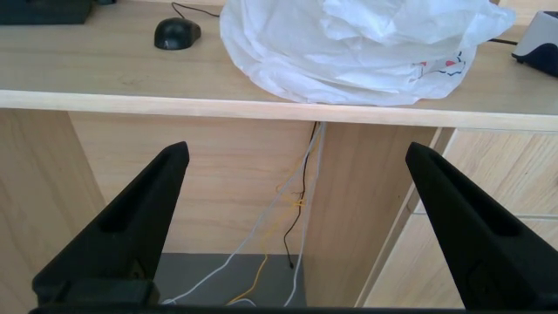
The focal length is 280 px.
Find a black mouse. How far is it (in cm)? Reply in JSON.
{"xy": [177, 30], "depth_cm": 37.8}
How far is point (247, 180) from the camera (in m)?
0.880
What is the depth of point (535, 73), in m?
0.333
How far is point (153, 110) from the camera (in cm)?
27.9
